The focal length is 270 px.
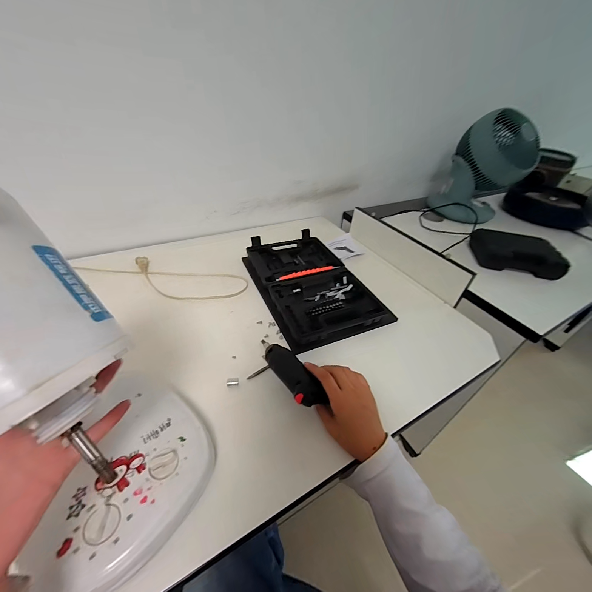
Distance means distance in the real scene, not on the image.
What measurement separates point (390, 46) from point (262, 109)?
0.834 metres

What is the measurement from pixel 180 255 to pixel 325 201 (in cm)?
52.4

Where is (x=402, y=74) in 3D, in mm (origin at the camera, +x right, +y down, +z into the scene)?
(481, -997, 1200)

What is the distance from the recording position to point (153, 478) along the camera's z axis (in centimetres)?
29.0

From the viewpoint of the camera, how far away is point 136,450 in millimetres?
308

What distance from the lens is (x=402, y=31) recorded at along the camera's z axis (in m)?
1.131

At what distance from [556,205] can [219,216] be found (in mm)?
1279

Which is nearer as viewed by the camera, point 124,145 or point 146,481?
point 146,481

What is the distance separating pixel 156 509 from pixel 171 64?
902 mm

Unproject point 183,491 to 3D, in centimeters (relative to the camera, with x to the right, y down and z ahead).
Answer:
(-12.2, 21.1, 28.8)

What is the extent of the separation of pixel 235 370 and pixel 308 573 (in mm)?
913

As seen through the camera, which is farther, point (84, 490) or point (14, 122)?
point (14, 122)

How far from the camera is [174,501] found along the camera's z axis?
281 mm

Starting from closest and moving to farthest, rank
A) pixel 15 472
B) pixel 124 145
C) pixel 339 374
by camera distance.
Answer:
1. pixel 15 472
2. pixel 339 374
3. pixel 124 145

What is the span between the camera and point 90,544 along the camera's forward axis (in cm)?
24.7

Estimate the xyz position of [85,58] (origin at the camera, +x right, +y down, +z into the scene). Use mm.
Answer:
(-419, -473, 531)

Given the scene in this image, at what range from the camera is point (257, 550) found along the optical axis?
39.4 centimetres

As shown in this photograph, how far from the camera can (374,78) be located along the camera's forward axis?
1249 millimetres

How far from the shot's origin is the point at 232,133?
29.37 inches

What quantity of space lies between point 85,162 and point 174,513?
2.117 ft

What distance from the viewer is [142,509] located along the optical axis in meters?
0.271

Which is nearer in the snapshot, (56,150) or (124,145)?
(56,150)

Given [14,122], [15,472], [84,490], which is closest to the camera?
[15,472]
